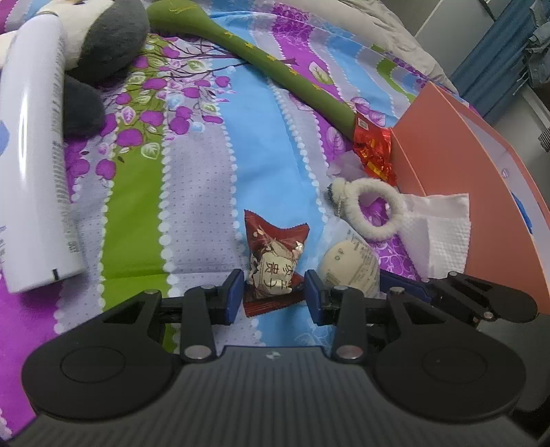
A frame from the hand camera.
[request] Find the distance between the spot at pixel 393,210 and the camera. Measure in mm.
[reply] 231 mm
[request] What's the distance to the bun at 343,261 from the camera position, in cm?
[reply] 18.7 cm
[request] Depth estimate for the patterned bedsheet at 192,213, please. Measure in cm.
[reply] 17.7 cm
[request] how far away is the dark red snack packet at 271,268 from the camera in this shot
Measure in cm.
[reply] 14.6 cm
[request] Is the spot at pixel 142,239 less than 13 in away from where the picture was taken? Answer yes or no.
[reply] yes
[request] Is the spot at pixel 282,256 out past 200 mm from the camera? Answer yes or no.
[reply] no
